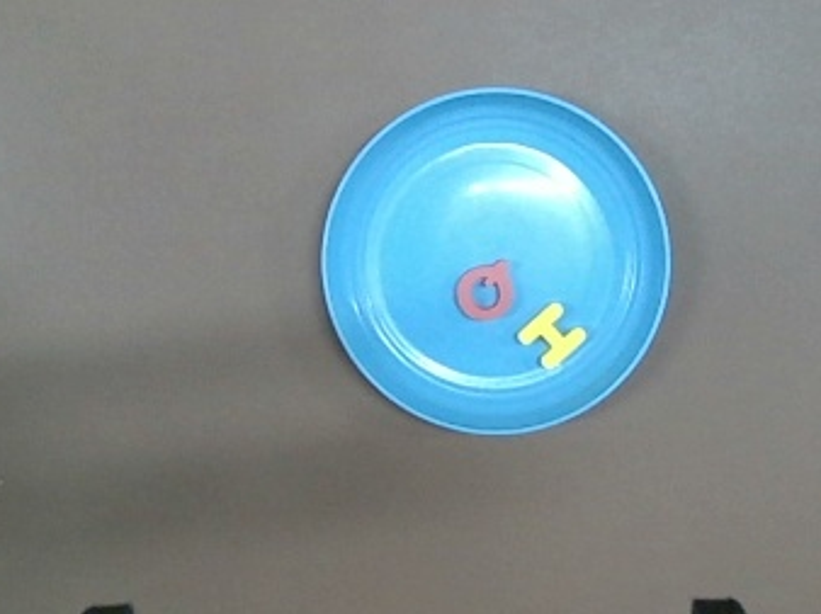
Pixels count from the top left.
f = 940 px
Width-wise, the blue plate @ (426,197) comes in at 7.8 inches.
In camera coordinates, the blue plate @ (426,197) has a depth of 21.5 inches.
